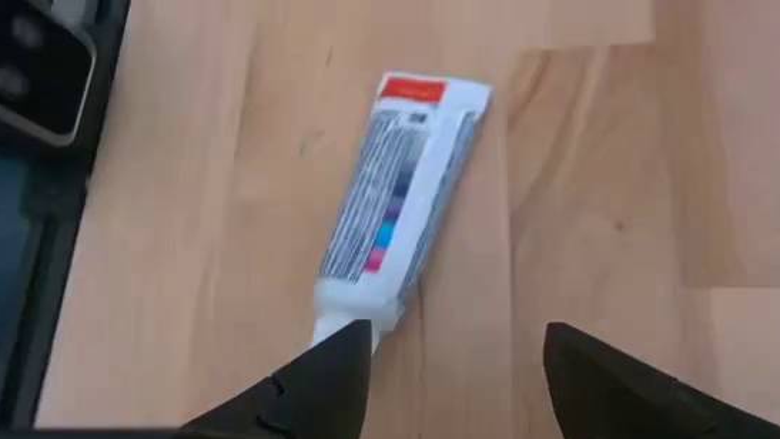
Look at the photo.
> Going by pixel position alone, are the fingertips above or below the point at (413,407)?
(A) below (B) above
B
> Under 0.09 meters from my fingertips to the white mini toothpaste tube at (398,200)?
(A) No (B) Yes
B
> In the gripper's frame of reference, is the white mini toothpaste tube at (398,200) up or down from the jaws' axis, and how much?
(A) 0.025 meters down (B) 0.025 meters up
B
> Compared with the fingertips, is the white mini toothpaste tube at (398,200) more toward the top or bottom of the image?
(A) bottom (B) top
B
